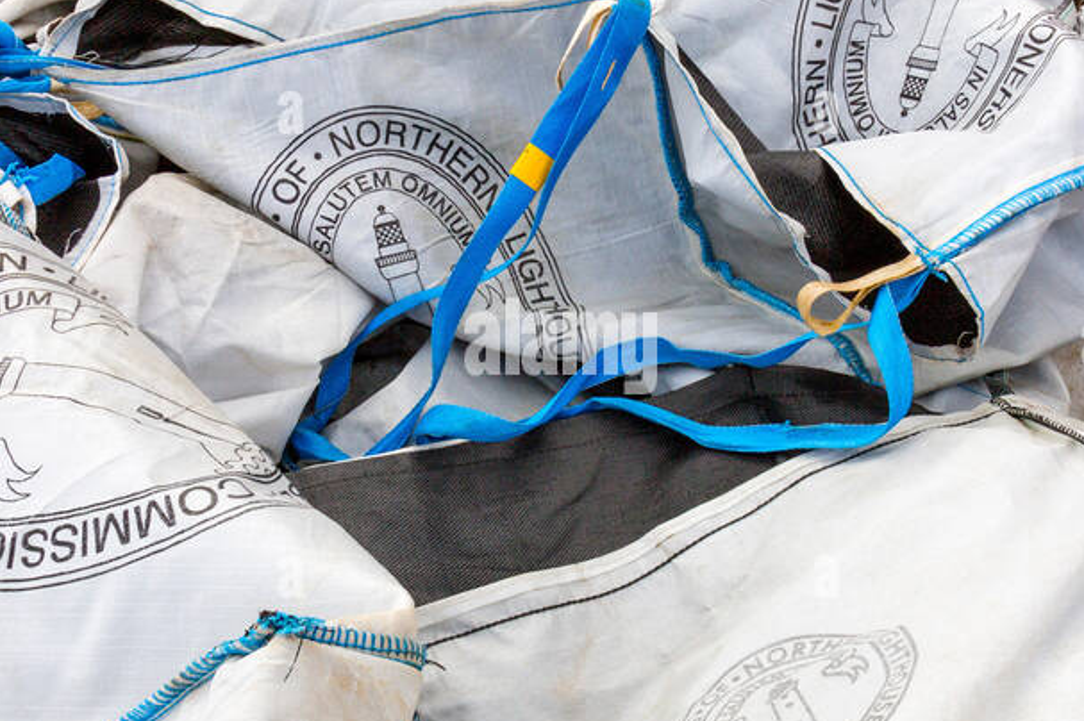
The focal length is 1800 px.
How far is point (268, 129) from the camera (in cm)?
135.6
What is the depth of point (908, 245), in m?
1.245
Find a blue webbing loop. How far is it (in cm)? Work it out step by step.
Pixel: (615, 357)
Endpoints: (368, 320), (902, 334)
Span in the image = sqrt((902 - 368)^2 + (334 - 320)^2) = 534 px
Real span: about 37.4 cm
Distance from the camera = focal length * real span / span in the image = 1800 * 37.4 / 534 = 126.1 cm
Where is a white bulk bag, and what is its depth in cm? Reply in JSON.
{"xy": [677, 140], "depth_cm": 134.1}
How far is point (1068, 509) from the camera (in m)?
1.135
